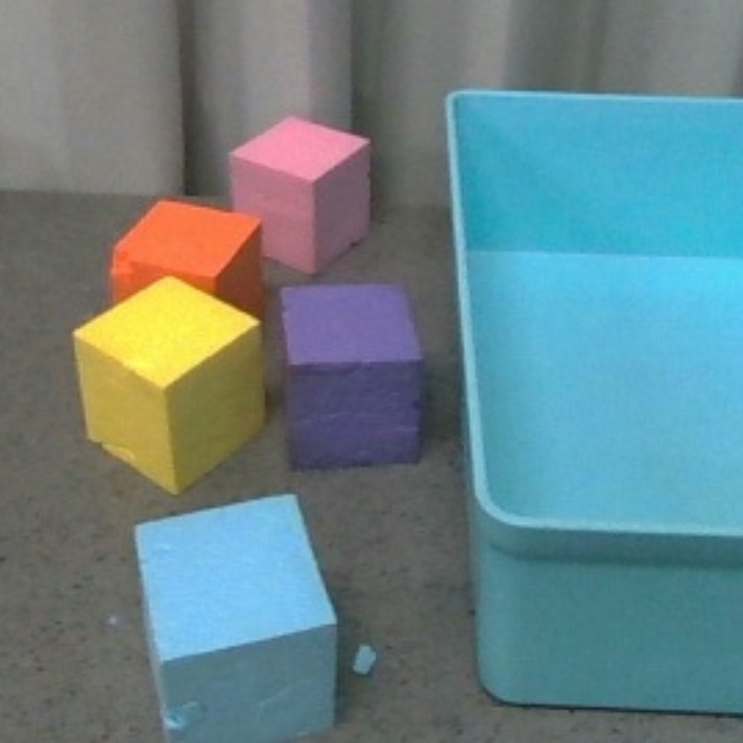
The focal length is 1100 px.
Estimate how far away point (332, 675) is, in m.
0.359
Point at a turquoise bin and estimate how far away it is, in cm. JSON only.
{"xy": [642, 338], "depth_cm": 56.9}
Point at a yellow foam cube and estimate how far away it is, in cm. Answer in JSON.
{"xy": [169, 365], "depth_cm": 45.2}
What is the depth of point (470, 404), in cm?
37.9
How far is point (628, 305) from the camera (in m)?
0.598
